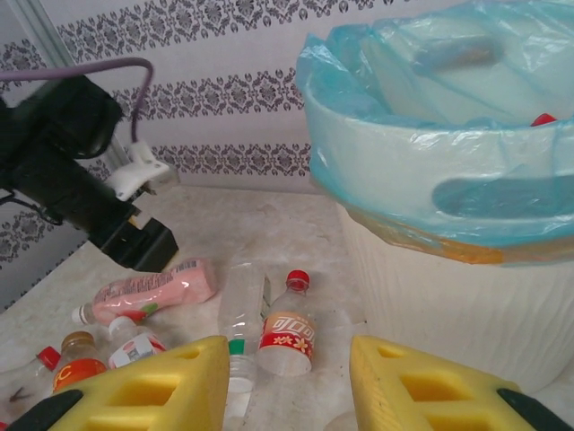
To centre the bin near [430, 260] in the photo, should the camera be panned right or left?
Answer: Right.
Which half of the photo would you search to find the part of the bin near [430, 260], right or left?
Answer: Right.
